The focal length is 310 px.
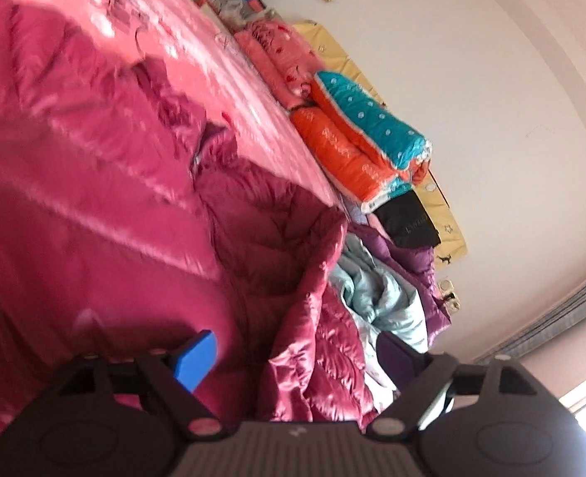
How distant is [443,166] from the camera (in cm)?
181.3

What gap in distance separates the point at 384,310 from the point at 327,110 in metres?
1.17

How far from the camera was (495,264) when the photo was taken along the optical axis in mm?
1741

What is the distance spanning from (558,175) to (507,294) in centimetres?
95.4

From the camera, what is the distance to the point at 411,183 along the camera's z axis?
1.58 meters

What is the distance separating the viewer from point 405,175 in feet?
4.76

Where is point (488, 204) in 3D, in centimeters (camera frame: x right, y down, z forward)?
(127.5, -24.4, 174.0)

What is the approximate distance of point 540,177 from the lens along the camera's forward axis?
1.61 metres

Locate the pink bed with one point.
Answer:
(232, 83)

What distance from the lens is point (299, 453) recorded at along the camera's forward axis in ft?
0.17

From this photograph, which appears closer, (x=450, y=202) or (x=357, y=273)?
(x=357, y=273)

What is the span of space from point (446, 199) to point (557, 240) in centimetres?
93.2

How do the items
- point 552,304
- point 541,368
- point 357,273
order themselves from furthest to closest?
point 552,304 > point 541,368 > point 357,273

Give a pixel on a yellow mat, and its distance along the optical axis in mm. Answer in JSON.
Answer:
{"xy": [444, 204], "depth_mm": 1747}

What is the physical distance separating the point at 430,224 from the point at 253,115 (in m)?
1.19

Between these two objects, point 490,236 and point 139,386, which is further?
point 490,236

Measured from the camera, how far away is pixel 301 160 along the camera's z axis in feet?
3.48

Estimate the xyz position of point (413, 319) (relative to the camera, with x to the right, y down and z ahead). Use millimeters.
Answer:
(219, 144, 520)

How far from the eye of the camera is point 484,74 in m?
1.68
